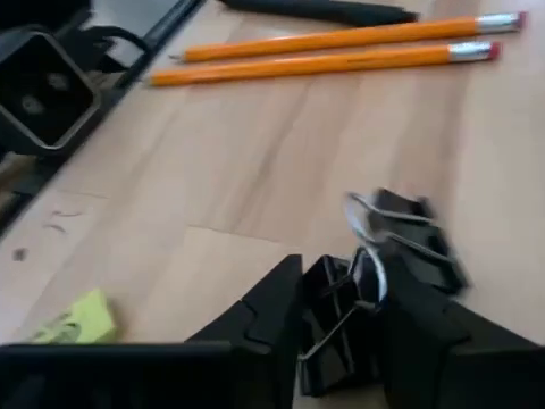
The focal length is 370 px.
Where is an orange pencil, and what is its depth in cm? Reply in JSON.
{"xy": [493, 23], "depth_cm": 16.6}
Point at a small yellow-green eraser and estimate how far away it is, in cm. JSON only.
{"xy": [84, 325], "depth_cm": 12.1}
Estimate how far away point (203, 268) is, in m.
0.13
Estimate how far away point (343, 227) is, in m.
0.13
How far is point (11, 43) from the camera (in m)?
0.16
